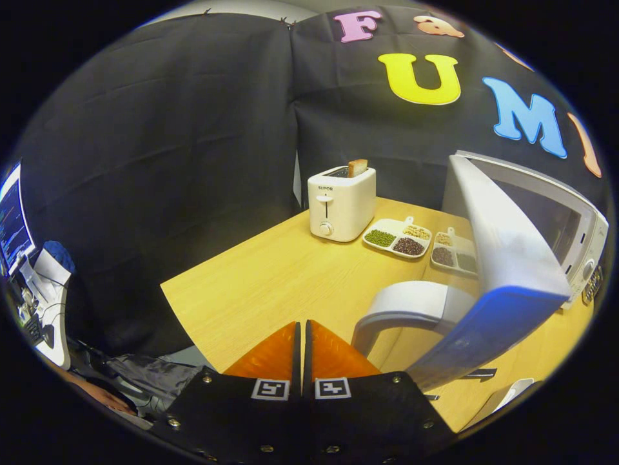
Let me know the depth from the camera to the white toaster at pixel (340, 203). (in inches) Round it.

17in

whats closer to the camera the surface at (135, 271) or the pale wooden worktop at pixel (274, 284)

The pale wooden worktop at pixel (274, 284)

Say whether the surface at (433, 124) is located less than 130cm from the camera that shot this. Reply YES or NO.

YES

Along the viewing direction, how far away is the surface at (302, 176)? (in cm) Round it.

104cm

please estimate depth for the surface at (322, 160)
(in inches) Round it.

36in

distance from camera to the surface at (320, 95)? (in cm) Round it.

76cm

